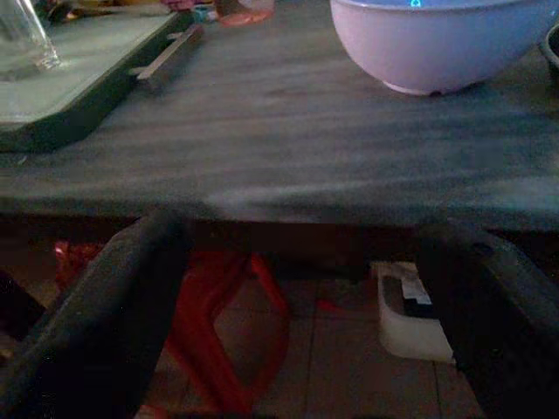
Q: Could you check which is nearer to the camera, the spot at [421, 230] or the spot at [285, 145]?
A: The spot at [421, 230]
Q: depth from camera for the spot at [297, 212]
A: About 6.4 inches
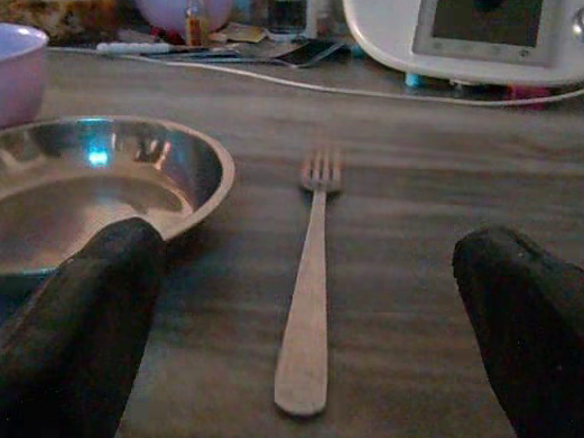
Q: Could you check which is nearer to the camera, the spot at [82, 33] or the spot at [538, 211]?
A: The spot at [538, 211]
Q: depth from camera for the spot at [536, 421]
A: About 2.9 inches
